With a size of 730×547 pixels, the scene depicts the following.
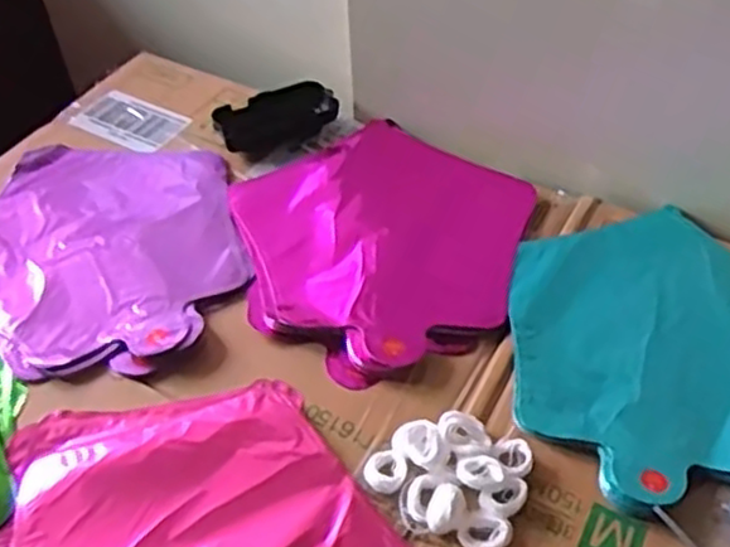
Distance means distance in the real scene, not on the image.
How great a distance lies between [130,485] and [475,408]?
0.23m

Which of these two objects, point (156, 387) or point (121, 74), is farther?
point (121, 74)

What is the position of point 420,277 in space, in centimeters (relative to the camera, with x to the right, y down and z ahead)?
(4.2, 0.3, 61.6)

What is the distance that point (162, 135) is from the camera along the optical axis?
765mm

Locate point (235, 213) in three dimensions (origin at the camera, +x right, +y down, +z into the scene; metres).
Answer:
(-0.106, -0.050, 0.681)

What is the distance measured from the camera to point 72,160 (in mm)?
734

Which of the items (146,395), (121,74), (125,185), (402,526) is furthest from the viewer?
(121,74)

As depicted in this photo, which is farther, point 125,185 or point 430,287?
point 125,185

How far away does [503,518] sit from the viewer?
48.3cm

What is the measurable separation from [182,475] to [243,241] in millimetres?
210

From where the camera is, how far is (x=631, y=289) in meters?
0.61

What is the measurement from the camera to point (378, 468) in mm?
510

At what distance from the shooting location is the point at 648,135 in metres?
0.67

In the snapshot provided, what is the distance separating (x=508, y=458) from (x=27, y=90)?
3.505 feet

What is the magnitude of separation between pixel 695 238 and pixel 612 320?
4.83 inches

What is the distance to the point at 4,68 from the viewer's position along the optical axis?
123.2 centimetres

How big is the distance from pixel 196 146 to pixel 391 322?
0.29 metres

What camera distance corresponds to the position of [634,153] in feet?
2.22

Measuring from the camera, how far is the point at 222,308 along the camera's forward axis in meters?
0.60

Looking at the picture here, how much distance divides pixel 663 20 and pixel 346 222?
0.969 ft

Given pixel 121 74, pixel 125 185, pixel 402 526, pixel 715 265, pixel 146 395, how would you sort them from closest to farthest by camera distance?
pixel 402 526, pixel 146 395, pixel 715 265, pixel 125 185, pixel 121 74

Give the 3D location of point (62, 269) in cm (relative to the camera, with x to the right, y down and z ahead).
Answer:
(-22.9, -0.3, 62.9)
